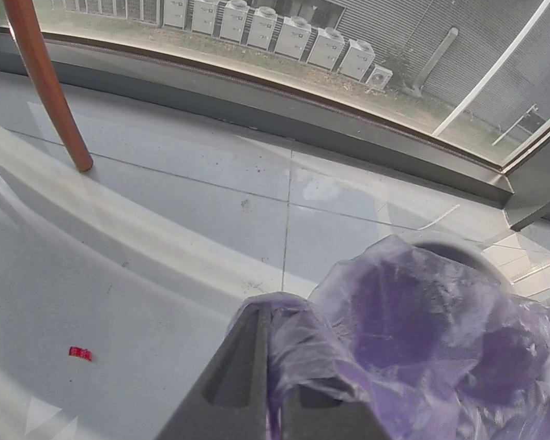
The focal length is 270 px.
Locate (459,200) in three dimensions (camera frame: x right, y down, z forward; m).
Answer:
(0.485, -0.036, 0.626)

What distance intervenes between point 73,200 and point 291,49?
0.459 metres

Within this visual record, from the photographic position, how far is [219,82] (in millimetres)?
461

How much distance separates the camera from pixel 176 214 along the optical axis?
0.389m

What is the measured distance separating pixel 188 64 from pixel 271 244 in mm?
381

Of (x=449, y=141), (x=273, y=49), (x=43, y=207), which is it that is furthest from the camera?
(x=449, y=141)

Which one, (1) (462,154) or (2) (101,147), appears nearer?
(2) (101,147)

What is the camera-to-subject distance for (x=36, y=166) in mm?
334

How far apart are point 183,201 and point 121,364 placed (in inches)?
9.49

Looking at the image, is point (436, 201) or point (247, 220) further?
point (436, 201)

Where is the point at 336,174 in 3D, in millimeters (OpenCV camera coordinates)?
(125, -89, 526)

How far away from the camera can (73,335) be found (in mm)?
277

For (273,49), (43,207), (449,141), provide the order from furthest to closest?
1. (449,141)
2. (273,49)
3. (43,207)

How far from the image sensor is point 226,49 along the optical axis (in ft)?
1.454

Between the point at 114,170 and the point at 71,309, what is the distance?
0.709ft

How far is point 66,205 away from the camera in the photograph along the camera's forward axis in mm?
333

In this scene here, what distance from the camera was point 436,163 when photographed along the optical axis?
0.568 m

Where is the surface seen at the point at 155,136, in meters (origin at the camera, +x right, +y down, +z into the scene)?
(-0.210, -0.141, 0.428)

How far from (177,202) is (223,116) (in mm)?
195

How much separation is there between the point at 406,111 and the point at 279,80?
298mm

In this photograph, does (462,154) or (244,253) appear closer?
(244,253)

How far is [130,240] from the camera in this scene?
0.350 m

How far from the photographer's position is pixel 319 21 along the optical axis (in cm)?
38.7
